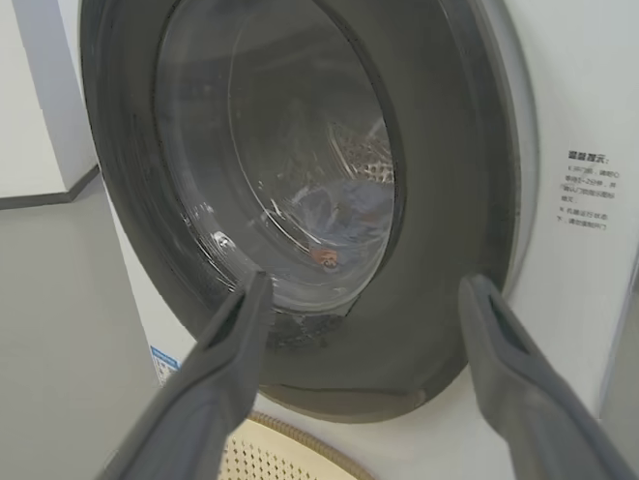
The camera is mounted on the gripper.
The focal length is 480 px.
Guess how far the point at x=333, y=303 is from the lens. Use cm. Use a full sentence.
Looking through the camera, the point at x=333, y=303 is about 42.5cm away.

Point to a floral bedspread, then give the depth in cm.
I can't answer that: there isn't a floral bedspread in the photo.

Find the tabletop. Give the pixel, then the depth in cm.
No tabletop in view, so I can't say.

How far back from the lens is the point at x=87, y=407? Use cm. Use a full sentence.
The distance from the camera to the point at x=87, y=407 comes out to 78.0cm.

